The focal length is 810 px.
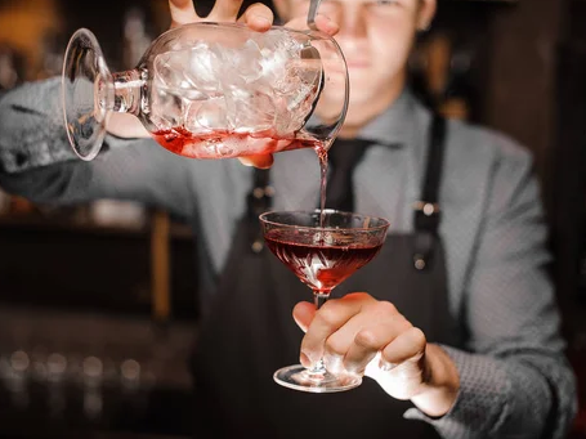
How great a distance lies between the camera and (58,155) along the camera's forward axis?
1283 millimetres

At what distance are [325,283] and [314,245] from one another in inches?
3.8

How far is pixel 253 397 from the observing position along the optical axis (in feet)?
5.30

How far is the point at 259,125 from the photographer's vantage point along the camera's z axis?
3.22ft

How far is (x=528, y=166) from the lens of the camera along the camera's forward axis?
1697 mm

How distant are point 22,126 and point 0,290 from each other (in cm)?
198

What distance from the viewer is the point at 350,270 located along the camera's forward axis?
110 cm

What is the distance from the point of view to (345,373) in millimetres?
1044

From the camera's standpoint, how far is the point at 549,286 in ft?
5.13

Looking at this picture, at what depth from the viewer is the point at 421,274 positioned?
1.55m

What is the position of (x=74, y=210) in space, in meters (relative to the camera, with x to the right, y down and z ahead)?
(-0.76, -0.03, 2.79)

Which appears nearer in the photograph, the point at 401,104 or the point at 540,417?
the point at 540,417

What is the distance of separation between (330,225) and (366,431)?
52 cm

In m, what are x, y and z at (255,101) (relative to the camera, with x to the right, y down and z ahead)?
(-0.04, -0.14, 0.96)

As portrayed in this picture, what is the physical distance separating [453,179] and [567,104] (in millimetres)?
1087

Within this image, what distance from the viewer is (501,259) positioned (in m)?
1.58

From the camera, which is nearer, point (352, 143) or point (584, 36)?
point (352, 143)

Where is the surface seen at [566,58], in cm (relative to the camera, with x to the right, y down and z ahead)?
(86, -50, 254)

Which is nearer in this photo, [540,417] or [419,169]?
[540,417]

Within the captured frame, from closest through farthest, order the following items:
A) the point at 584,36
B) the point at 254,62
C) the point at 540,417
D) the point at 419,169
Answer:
the point at 254,62, the point at 540,417, the point at 419,169, the point at 584,36

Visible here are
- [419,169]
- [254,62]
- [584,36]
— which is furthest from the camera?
[584,36]

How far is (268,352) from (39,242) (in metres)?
1.78

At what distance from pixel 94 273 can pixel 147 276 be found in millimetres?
217
